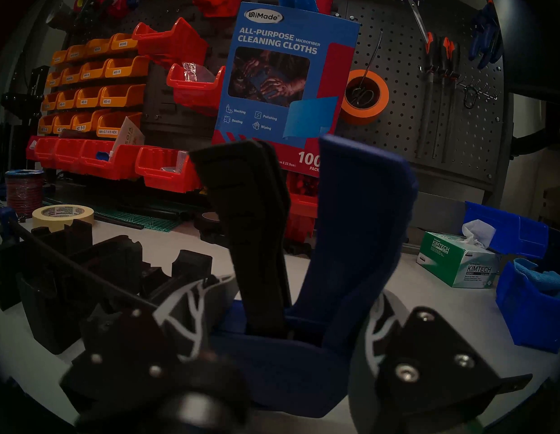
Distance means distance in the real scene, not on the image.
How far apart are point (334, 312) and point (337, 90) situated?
12.08 inches

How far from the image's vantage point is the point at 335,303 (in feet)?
0.308

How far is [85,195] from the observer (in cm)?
53.9

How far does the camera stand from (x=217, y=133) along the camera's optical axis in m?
0.329

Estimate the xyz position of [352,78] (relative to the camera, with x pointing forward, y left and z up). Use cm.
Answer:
(43.5, -15.6, 29.6)

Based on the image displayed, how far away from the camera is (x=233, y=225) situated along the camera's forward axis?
8.1cm

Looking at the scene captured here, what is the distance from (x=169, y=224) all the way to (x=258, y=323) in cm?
41.9

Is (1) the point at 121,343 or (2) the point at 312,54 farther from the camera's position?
(2) the point at 312,54

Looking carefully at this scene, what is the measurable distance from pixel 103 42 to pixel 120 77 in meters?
0.124

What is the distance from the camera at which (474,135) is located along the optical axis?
1.510 ft

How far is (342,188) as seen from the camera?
78 millimetres

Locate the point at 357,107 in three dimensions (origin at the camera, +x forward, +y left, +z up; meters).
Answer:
(0.451, -0.168, 0.235)

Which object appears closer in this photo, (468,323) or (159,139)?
(468,323)

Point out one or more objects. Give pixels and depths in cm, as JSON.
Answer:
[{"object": "blue handle", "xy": [360, 227], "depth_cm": 8.0}]

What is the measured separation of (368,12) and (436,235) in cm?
54.4

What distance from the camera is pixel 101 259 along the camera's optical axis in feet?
0.563

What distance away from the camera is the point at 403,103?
47.0cm

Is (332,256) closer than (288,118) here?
Yes
